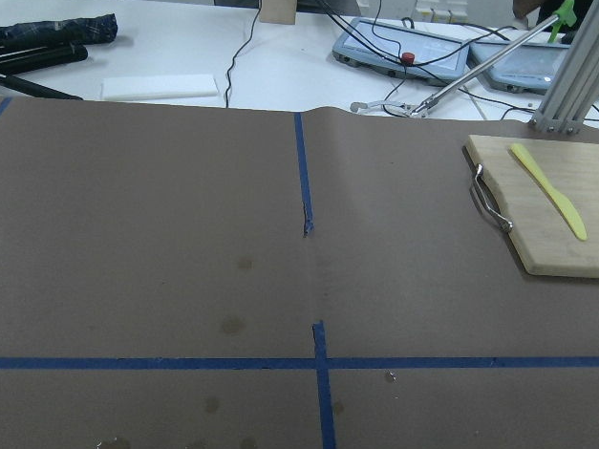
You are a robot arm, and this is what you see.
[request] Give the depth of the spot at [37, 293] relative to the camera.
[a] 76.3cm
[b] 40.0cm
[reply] [b] 40.0cm
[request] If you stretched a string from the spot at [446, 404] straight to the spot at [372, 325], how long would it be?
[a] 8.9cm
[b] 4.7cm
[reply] [a] 8.9cm
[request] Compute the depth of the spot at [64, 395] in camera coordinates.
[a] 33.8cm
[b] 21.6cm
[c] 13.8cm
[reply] [a] 33.8cm
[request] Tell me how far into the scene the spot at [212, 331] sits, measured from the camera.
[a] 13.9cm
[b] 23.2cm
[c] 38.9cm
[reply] [c] 38.9cm
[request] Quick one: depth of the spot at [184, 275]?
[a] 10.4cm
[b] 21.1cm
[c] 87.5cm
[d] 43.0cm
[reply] [d] 43.0cm
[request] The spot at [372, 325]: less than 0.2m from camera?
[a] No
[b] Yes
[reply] [a] No
